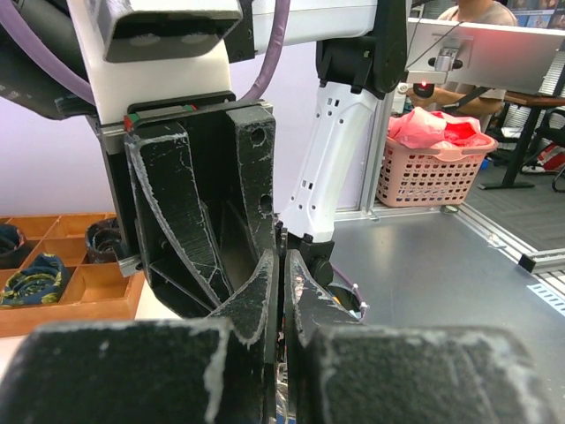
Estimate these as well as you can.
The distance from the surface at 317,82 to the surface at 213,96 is 23 inches.
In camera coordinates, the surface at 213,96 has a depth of 6 inches.
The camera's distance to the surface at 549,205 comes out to 101 inches.
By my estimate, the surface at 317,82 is 27 inches from the camera.
